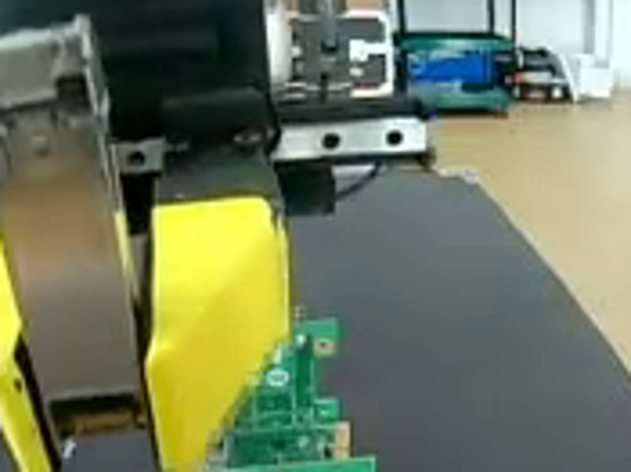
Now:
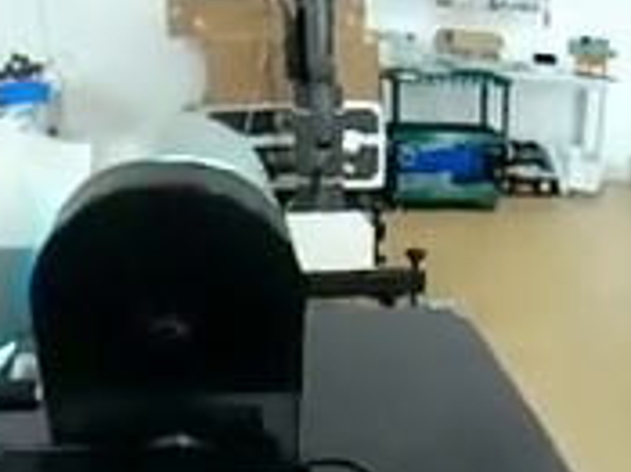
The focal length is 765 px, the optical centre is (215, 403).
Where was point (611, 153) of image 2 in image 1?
[622, 60]
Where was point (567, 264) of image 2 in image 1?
[581, 170]
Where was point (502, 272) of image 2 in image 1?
[516, 176]
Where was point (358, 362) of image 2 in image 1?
[366, 223]
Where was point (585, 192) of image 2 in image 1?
[598, 99]
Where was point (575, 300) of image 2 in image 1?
[589, 203]
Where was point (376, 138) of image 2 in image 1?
[383, 47]
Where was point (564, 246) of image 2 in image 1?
[577, 152]
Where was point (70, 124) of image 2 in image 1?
hidden
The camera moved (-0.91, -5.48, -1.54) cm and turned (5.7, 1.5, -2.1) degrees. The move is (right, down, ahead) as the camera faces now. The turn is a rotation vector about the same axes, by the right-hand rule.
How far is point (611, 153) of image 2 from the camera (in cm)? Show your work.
In image 1: (622, 60)
Lens distortion: too large to triangulate
Depth by eye ≈ 420.7 cm
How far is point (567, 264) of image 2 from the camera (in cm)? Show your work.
In image 1: (581, 170)
Lens distortion: too large to triangulate
Depth by eye ≈ 303.3 cm
